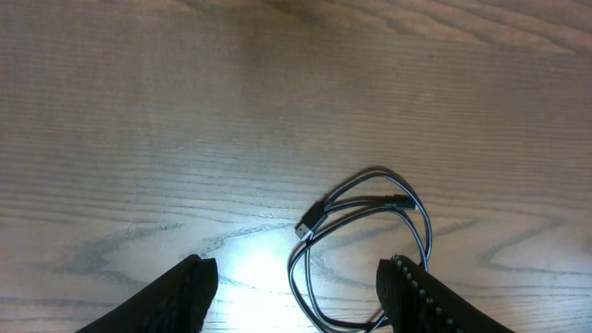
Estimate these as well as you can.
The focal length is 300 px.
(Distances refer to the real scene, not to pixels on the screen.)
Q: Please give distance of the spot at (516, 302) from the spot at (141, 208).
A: A string stretched from the spot at (516, 302) to the spot at (141, 208) would measure 41.7 centimetres.
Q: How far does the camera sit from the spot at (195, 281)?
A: The depth of the spot at (195, 281) is 9.0 centimetres.
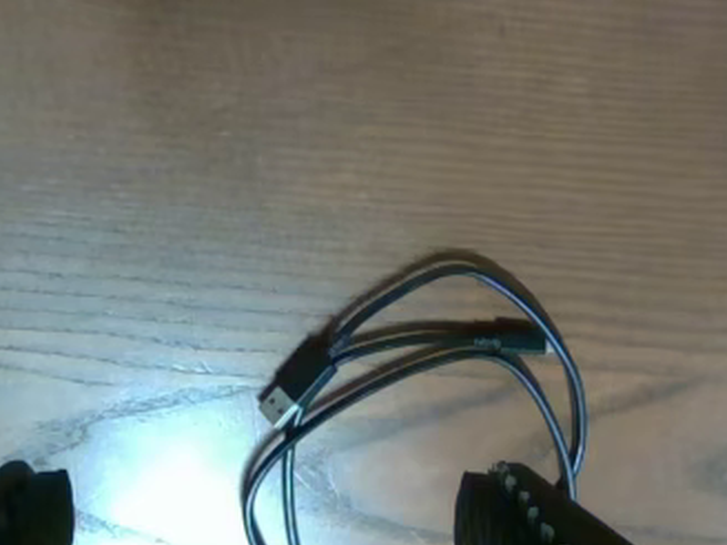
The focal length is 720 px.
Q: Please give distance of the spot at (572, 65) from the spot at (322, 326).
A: A string stretched from the spot at (572, 65) to the spot at (322, 326) would measure 14.5 centimetres.
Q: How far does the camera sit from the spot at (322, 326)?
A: The depth of the spot at (322, 326) is 28.8 centimetres.
